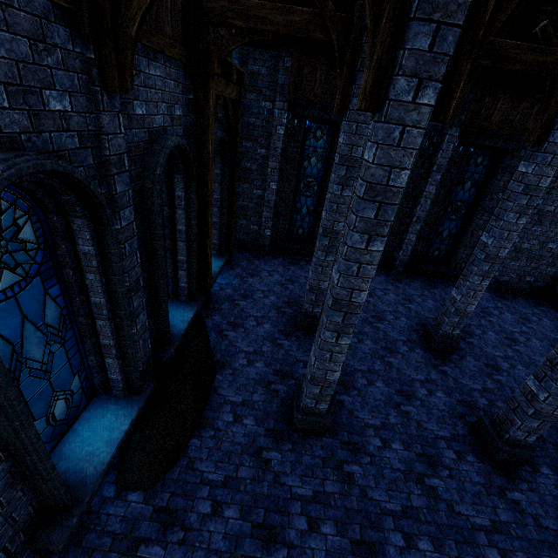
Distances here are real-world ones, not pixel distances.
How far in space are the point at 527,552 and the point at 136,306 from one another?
7438mm

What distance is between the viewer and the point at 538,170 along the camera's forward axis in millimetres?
5758

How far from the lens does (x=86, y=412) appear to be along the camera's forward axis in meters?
4.59

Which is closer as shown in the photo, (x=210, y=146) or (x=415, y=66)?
(x=415, y=66)

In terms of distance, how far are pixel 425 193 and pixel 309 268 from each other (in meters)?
5.26

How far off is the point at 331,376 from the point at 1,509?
14.0 ft

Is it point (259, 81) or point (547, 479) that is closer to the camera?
point (547, 479)

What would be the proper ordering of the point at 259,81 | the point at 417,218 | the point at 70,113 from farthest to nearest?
the point at 417,218 → the point at 259,81 → the point at 70,113

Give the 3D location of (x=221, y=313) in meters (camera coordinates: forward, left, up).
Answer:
(8.38, 1.72, -1.03)

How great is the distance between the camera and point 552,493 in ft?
17.1

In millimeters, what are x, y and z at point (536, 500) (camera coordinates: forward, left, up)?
(5062, -4675, -4010)

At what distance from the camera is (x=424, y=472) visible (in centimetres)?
520

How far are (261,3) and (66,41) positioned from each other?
3.84m

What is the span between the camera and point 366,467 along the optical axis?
5.14 metres

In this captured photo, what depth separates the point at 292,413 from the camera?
551 centimetres

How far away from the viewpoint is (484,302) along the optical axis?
11250 mm

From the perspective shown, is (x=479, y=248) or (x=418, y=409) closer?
(x=418, y=409)

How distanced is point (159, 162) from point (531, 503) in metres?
8.74

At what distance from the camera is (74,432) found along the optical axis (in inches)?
170

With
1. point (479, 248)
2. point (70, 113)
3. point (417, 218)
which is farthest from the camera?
point (417, 218)

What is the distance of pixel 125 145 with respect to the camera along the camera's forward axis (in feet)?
12.9

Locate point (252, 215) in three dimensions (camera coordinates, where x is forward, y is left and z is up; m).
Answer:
(11.67, 1.11, 2.64)

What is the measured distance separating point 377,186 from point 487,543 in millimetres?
5793
